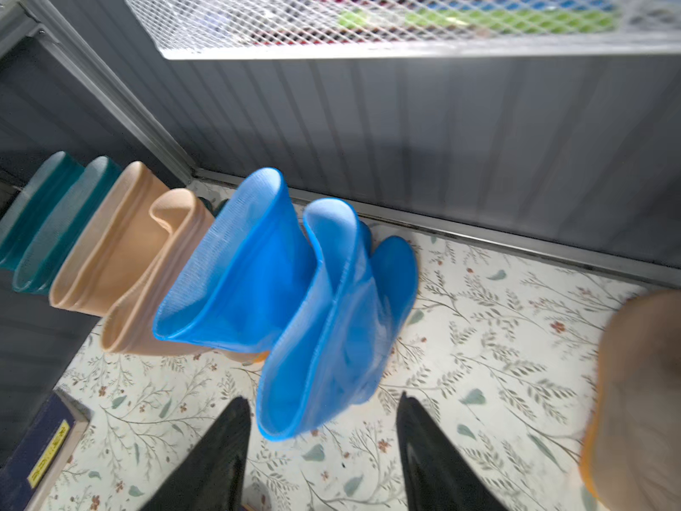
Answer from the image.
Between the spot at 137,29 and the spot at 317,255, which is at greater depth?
spot at 137,29

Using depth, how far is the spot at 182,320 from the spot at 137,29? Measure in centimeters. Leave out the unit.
45.5

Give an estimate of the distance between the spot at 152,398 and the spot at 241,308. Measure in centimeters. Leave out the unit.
39.6

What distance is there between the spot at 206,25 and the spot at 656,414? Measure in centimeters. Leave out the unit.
48.2

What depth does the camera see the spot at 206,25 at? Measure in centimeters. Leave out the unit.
21.4

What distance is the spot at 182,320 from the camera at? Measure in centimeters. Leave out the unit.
23.6

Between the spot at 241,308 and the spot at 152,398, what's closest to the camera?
spot at 241,308

